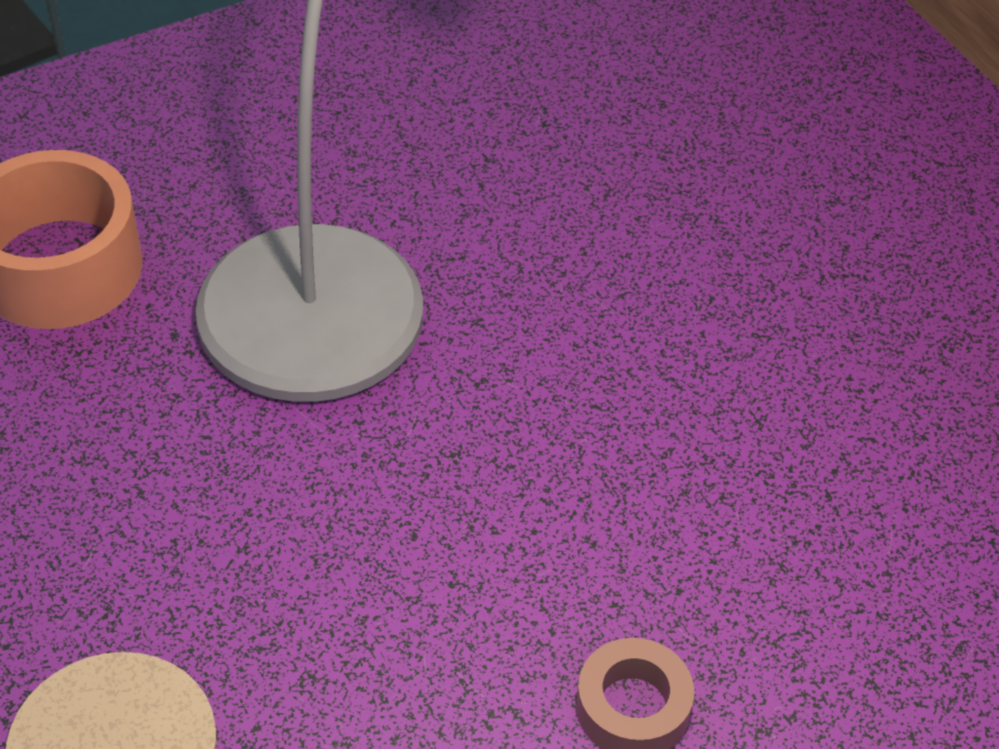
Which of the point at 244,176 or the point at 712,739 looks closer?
the point at 712,739

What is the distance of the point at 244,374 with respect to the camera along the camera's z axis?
3.146ft

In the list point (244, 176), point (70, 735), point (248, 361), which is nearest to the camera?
point (70, 735)

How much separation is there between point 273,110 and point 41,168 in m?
0.16

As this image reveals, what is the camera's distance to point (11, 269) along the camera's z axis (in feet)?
3.15

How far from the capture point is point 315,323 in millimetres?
979

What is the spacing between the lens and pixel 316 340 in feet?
3.19

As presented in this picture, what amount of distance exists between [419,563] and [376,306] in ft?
0.53

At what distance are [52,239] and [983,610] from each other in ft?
1.84

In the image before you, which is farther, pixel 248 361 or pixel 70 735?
pixel 248 361

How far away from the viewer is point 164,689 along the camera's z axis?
33.32 inches

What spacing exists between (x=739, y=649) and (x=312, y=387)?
266mm

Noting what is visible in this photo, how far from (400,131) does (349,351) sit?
19.9cm

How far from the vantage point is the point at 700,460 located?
3.109 ft

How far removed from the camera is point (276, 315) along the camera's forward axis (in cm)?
98.2

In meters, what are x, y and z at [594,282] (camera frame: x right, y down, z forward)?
(0.055, -0.053, 1.029)

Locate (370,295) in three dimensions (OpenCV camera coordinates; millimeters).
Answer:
(-72, -44, 993)

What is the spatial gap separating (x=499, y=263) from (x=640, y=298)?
0.278ft

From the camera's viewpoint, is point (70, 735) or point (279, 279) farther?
point (279, 279)

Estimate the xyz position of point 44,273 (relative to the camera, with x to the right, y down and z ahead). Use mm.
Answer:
(-246, -55, 961)

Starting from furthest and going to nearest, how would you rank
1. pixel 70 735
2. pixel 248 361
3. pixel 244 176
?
1. pixel 244 176
2. pixel 248 361
3. pixel 70 735

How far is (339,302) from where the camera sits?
989mm

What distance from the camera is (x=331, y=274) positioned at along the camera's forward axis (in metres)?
1.00
